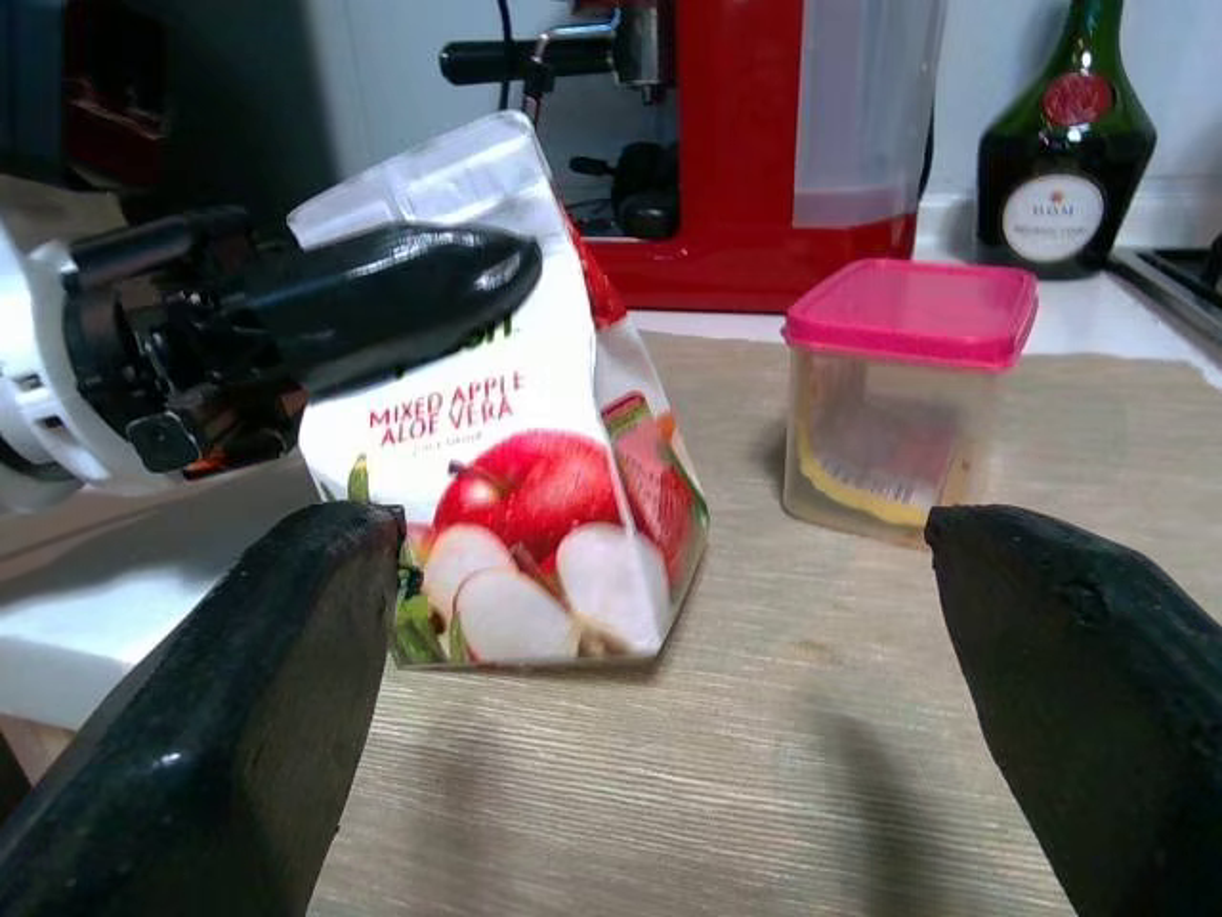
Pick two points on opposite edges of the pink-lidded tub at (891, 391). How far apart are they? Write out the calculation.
Physical size ≈ 5.7 cm
Edge pixels: (791, 368), (996, 416)
Apparent size = sqrt((996 - 791)^2 + (416 - 368)^2) = 211 px
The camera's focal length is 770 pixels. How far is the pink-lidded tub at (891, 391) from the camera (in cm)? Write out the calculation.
Depth = focal length * physical size / apparent size = 770 * 5.7 / 211 = 20.8 cm
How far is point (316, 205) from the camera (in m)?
0.17
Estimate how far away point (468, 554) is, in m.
0.17
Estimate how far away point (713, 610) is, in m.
0.20
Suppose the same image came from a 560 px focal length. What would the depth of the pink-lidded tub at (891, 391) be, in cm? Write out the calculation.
Depth = focal length * physical size / apparent size = 560 * 5.7 / 211 = 15.1 cm
